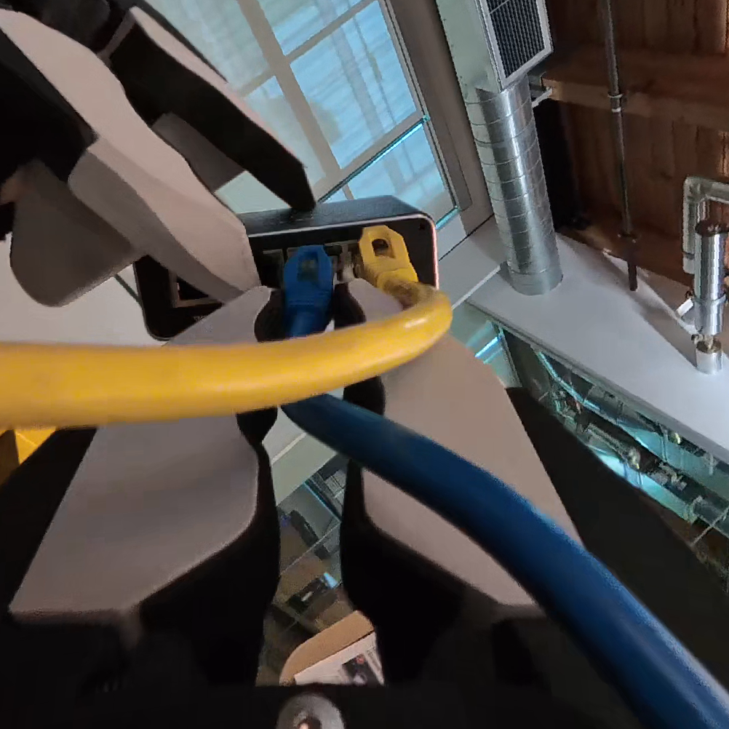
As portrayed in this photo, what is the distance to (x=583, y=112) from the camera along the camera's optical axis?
135.36 inches

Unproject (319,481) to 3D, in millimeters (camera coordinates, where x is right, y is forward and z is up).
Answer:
(-342, 4055, -763)

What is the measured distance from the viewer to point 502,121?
9.539ft

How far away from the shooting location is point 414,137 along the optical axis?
3.61 meters

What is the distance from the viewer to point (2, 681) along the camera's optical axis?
0.06 metres

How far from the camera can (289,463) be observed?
3908 millimetres

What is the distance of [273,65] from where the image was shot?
2.90m

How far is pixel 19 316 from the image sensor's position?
269.7 cm

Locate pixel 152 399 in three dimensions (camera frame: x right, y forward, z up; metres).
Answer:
(-0.022, 0.058, -0.003)

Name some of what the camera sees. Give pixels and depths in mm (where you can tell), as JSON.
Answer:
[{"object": "switch", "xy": [420, 230], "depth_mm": 162}, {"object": "yellow plug", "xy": [383, 249], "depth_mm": 152}, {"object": "blue plug", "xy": [305, 268], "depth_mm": 136}, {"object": "blue cord", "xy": [602, 609]}, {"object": "yellow cord", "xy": [73, 375]}]

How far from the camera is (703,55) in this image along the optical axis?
2.67m
